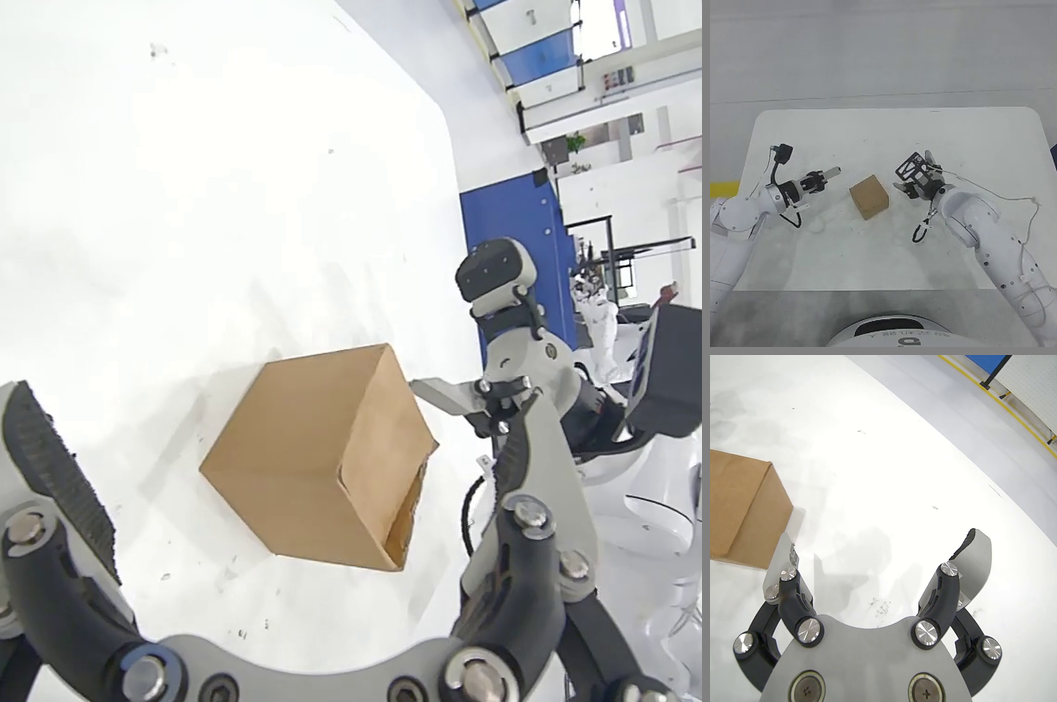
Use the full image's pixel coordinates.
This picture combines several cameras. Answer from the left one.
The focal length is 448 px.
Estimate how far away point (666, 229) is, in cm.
541.7
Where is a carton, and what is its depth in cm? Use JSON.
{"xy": [316, 461], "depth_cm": 18.7}
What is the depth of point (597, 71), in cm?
483.8
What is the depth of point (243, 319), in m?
0.255
